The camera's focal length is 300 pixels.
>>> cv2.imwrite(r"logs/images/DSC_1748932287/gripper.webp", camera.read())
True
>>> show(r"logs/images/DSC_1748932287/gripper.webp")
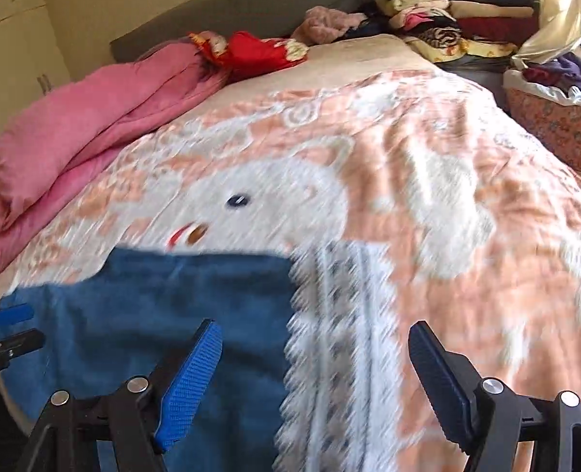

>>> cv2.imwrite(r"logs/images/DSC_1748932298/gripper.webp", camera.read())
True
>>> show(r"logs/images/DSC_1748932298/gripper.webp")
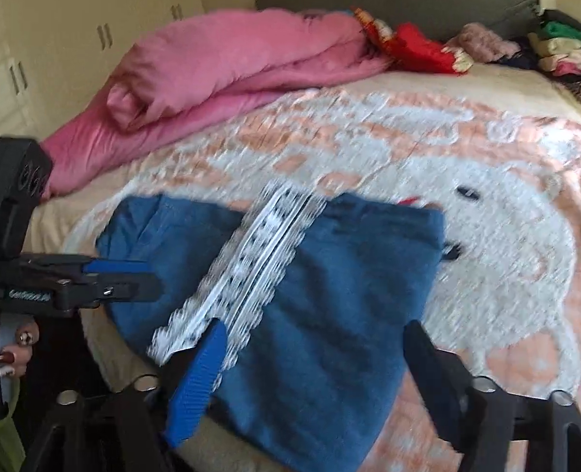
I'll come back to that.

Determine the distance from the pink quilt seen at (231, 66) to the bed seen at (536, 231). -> 25.0 inches
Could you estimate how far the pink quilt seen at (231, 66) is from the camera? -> 22.6 inches
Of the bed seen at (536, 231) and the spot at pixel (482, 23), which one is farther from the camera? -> The spot at pixel (482, 23)
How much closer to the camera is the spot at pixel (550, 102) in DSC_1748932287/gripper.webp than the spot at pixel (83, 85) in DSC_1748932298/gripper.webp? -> 33.7 inches
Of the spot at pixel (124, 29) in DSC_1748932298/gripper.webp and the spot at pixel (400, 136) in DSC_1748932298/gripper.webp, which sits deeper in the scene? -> The spot at pixel (124, 29) in DSC_1748932298/gripper.webp
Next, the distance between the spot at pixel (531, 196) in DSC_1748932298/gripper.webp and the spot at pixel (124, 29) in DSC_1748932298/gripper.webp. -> 106.0 inches
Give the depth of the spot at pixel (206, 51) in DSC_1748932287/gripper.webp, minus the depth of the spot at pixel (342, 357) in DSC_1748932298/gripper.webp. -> 34.5 inches
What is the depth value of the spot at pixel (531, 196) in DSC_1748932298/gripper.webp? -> 10.6 inches
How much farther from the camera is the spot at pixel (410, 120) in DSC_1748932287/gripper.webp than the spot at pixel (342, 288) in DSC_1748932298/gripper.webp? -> 6.5 inches
